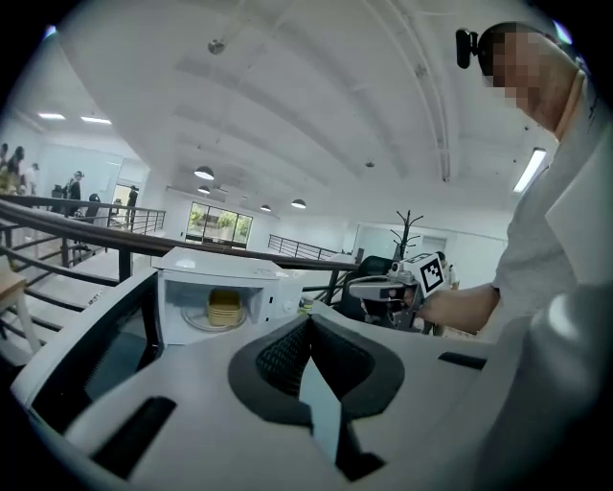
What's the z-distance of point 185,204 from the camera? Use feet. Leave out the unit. 17.3
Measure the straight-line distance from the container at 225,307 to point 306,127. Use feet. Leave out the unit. 12.2
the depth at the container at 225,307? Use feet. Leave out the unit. 1.5
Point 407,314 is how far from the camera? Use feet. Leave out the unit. 0.8
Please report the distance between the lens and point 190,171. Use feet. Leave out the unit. 14.9
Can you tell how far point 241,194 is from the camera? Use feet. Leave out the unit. 19.7
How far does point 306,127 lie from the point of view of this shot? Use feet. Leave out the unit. 9.2
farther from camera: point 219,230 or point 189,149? point 219,230
